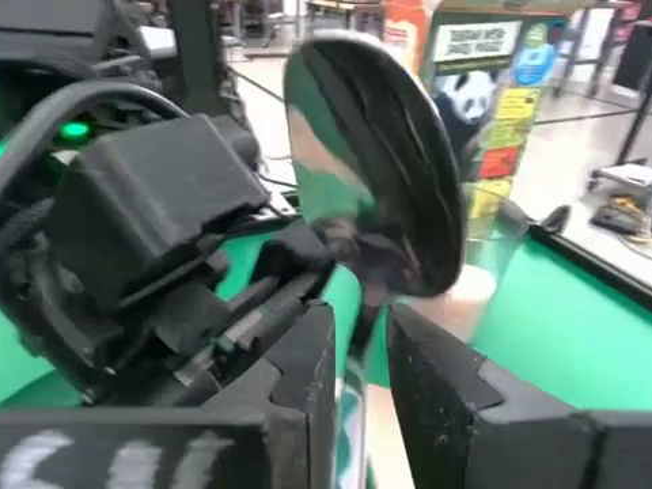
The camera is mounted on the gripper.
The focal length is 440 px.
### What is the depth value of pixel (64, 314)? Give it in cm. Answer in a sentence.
Pixel (64, 314) lies at roughly 13.2 cm from the camera.

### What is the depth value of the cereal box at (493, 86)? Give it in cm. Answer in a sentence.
The cereal box at (493, 86) lies at roughly 42.7 cm from the camera.

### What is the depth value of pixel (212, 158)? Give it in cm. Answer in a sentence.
Pixel (212, 158) lies at roughly 13.0 cm from the camera.

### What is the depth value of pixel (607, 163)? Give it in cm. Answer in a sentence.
Pixel (607, 163) lies at roughly 320.0 cm from the camera.

